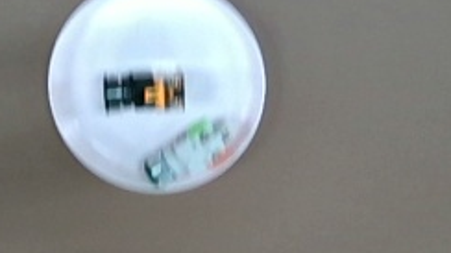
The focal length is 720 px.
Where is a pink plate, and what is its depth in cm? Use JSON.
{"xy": [121, 30], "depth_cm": 61.9}
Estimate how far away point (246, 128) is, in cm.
61.6
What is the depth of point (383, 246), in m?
0.64
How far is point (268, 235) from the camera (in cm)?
64.5
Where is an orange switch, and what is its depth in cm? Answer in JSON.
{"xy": [146, 91], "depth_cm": 62.5}
